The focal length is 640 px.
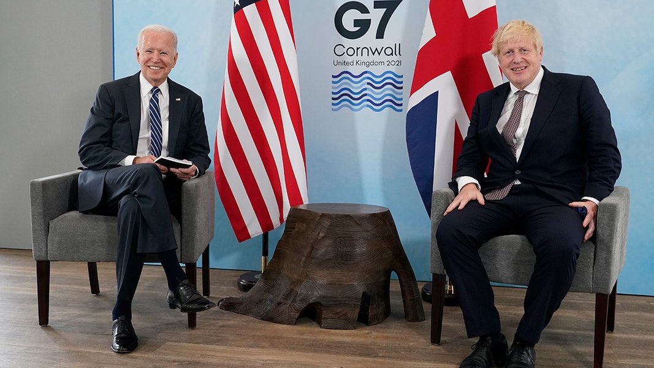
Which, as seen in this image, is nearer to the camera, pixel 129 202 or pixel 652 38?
pixel 129 202

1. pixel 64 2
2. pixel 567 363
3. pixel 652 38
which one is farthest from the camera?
pixel 64 2

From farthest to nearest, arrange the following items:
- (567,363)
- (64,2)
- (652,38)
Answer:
(64,2) → (652,38) → (567,363)

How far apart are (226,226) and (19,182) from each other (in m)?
1.54

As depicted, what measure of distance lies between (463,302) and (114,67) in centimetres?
275

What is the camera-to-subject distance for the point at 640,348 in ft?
8.86

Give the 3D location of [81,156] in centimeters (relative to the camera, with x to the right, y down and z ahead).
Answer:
(-112, -13, 297)

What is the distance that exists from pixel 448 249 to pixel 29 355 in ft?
5.60

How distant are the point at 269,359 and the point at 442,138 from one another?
1413 mm

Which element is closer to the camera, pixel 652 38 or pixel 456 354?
pixel 456 354

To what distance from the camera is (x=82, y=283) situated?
12.1 feet

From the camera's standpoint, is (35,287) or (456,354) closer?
(456,354)

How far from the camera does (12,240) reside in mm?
4471

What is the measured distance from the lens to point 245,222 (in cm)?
355

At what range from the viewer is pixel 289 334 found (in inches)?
112

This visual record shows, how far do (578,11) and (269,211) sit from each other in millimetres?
2020

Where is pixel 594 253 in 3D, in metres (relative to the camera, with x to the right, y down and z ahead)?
(1.03, 0.27, 2.45)

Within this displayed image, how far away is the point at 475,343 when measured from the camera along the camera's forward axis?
8.61 ft

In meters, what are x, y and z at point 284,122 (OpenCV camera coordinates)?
(-0.23, -0.33, 3.52)

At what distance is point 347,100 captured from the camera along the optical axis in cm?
383

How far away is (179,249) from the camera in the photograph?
9.49ft

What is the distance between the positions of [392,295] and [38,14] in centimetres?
294

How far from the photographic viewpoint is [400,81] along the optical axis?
3759 millimetres
